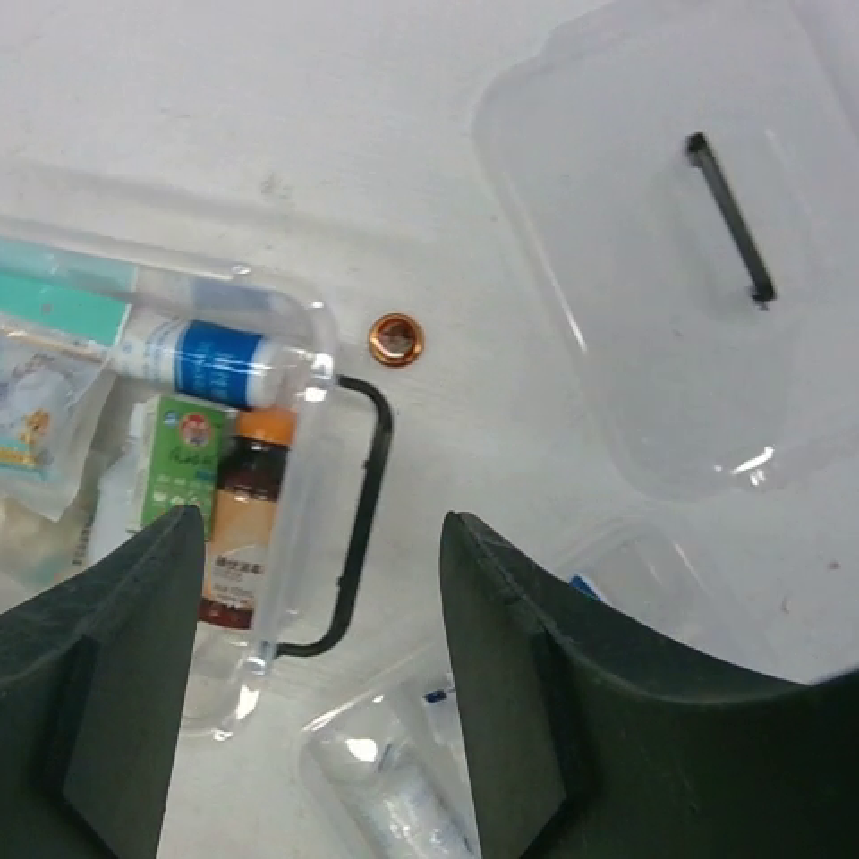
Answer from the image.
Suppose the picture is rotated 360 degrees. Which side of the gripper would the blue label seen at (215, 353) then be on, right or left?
left
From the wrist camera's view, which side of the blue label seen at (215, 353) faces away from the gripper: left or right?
left
